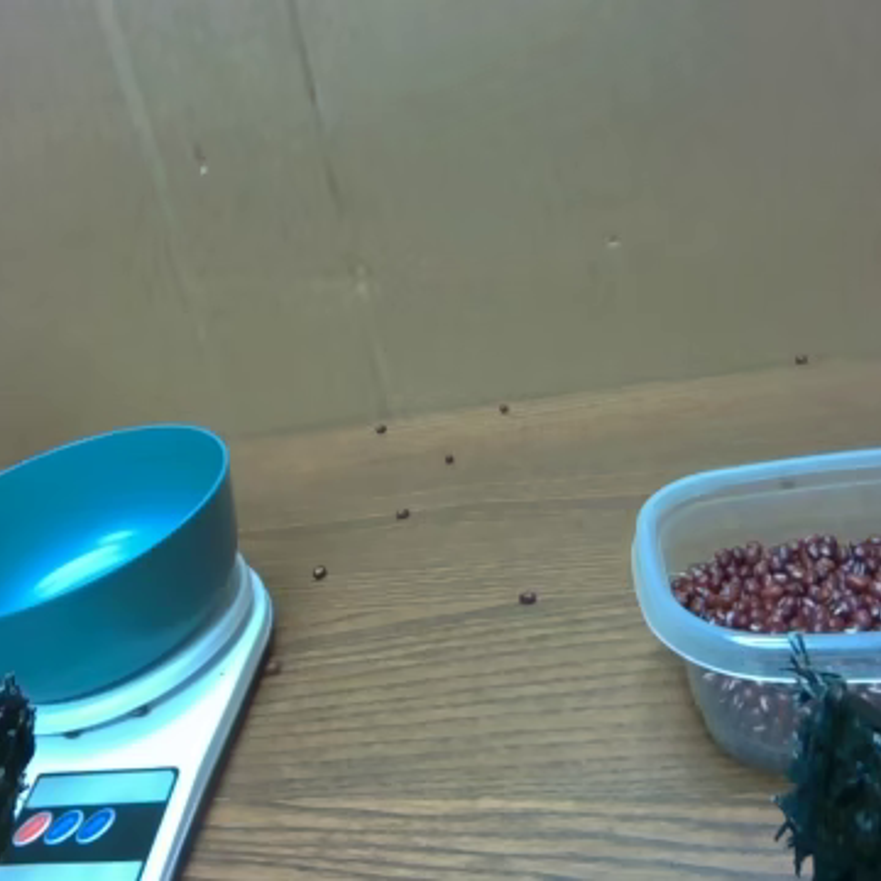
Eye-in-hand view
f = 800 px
How much does the wrist need to advance for the fingertips to be even with the white scale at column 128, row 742?
(A) 26.0 cm (B) 18.4 cm (C) 36.7 cm
(B) 18.4 cm
In this wrist-cam shot, is the blue bowl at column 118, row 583 right of the fingers?
(A) Yes (B) No
(B) No
How far should the hand move laterally to line up with the white scale?
(A) left 12.7 cm (B) right 12.7 cm
(A) left 12.7 cm
Do the fingers need to come up or go down in the wrist cam's view to aim at the white scale?
(A) down (B) up
(A) down
